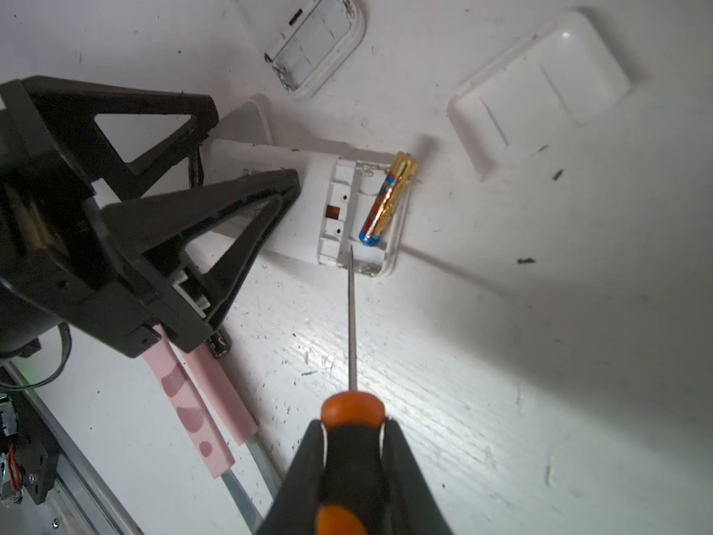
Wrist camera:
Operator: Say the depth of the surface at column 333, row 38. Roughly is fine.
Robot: 6 in, roughly.
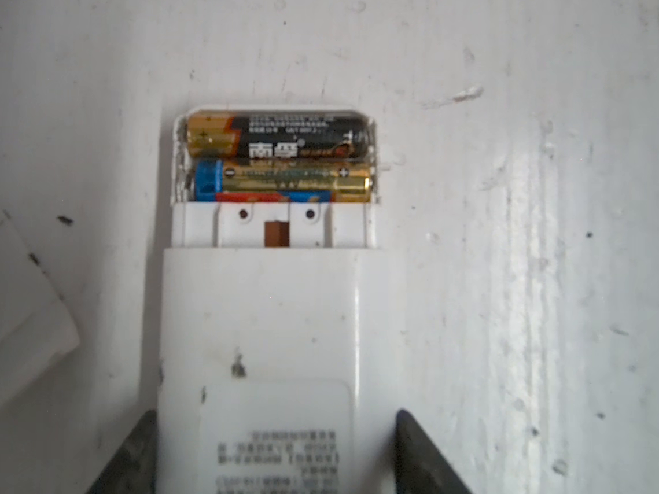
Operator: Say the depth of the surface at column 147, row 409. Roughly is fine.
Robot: 4 in, roughly.
